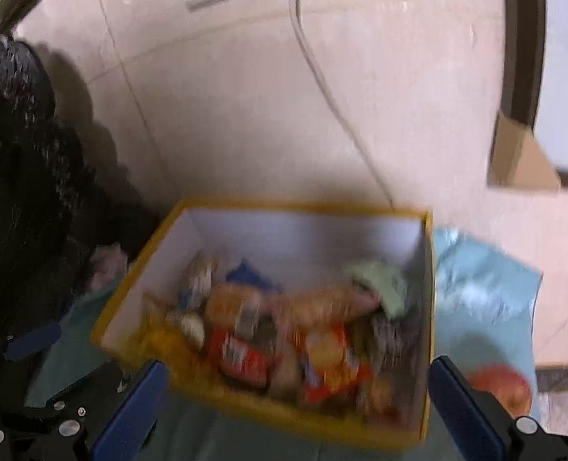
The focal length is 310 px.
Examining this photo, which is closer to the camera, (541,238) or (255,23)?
(255,23)

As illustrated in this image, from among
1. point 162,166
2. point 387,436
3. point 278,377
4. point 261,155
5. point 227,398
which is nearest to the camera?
point 387,436

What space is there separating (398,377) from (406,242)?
0.153m

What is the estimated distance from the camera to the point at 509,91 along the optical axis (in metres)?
0.245

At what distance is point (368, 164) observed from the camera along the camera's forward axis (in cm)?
39.0

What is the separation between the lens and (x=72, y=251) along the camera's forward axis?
0.478 m

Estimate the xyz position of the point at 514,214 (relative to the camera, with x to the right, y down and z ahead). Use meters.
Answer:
(0.333, -0.034, 0.366)

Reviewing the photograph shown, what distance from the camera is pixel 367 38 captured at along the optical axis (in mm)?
281

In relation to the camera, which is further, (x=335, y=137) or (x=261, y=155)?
(x=261, y=155)

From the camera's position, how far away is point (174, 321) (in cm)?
31.4

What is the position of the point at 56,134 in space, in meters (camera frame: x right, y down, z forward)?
(-0.335, -0.154, 0.358)

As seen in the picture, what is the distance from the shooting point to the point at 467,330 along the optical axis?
12.40 inches

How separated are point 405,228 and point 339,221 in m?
0.075

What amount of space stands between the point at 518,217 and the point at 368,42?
1.043 ft

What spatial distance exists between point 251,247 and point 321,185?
13.1 centimetres

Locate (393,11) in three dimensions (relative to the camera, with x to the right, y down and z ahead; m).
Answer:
(0.107, -0.231, 0.251)

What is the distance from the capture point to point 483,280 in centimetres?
34.0

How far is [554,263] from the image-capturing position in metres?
0.391

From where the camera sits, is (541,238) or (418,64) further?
(541,238)

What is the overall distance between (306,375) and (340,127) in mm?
283

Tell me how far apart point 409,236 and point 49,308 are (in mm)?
554

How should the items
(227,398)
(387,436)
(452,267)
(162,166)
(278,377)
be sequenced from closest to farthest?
(387,436) < (227,398) < (278,377) < (452,267) < (162,166)

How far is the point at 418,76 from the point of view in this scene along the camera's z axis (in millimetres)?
293
